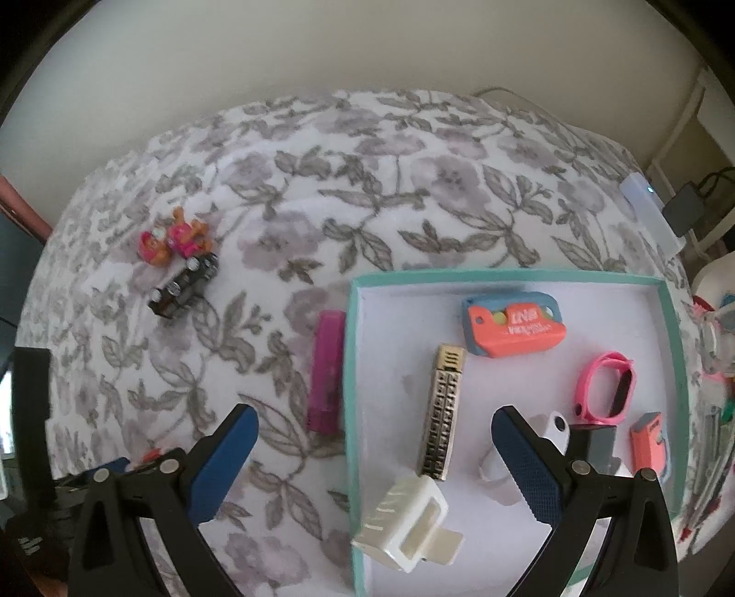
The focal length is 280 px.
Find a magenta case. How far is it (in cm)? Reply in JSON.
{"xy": [326, 369], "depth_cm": 17.7}
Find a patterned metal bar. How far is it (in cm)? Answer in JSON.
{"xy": [440, 413], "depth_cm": 14.9}
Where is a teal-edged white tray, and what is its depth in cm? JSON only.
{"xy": [351, 367], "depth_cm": 15.8}
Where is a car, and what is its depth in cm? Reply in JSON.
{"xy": [183, 285], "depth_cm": 18.5}
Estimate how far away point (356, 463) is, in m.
0.143
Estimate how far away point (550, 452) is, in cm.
7.1
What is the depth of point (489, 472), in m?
0.152
